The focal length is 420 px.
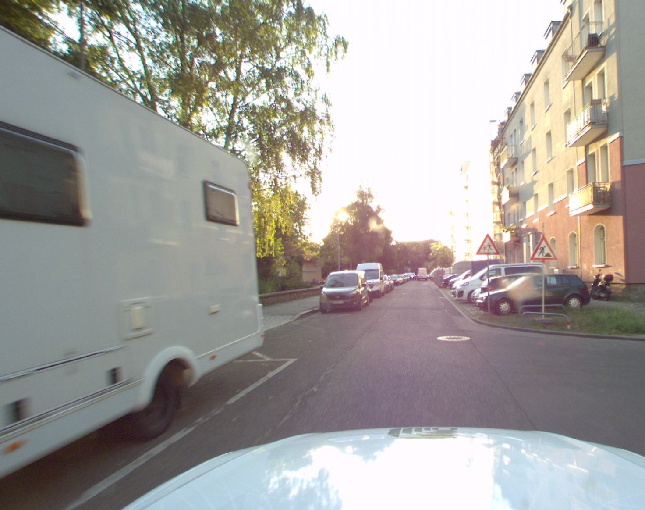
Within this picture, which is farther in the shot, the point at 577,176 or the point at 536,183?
the point at 536,183

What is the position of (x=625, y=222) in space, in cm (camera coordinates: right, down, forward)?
(1249, -137, 1529)

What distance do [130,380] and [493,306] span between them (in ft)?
41.1

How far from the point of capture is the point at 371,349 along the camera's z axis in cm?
870

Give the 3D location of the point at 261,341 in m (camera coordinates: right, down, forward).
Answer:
(-0.84, 1.30, 6.80)

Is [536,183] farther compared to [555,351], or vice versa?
[536,183]

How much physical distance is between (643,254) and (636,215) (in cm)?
160

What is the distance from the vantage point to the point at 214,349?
5465mm

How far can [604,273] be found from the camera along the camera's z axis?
17.3 meters

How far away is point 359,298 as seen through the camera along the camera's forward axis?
18.4 meters

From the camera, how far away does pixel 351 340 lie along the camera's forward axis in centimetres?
1026

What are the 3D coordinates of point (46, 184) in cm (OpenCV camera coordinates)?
(-189, -49, 359)

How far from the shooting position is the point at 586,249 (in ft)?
65.3

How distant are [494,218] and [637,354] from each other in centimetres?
3598

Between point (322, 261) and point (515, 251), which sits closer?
point (515, 251)

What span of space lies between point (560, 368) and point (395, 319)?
28.8 feet

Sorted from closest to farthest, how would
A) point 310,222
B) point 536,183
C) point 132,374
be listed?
point 132,374, point 536,183, point 310,222

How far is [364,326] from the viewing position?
1278 centimetres

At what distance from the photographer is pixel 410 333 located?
35.6ft

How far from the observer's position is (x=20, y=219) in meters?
3.22

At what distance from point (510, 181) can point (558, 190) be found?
47.5 ft

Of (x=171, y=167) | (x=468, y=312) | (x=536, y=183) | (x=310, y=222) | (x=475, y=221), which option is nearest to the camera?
(x=171, y=167)

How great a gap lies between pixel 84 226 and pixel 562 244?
83.9 ft
